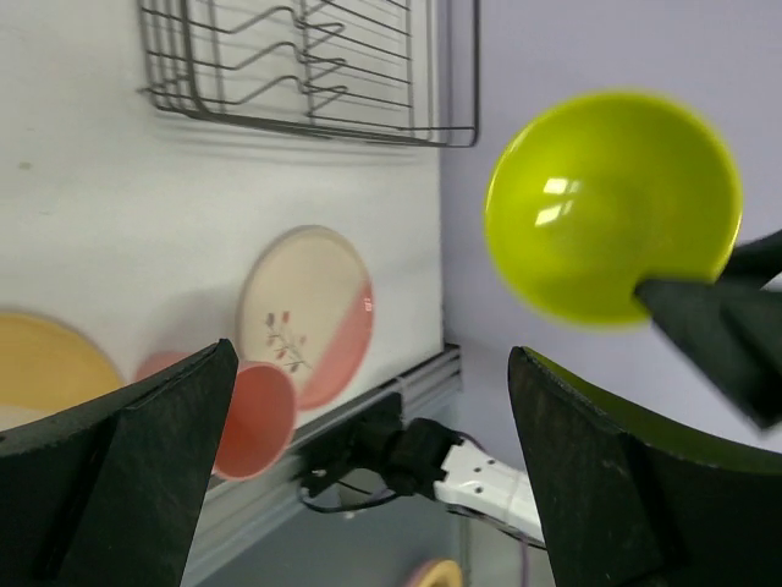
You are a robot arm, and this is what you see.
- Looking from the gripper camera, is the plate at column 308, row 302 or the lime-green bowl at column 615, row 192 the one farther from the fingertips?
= plate
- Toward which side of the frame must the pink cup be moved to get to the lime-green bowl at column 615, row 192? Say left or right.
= right
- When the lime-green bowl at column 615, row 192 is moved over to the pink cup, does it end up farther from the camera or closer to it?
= farther
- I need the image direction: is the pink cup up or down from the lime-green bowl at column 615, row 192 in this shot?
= down
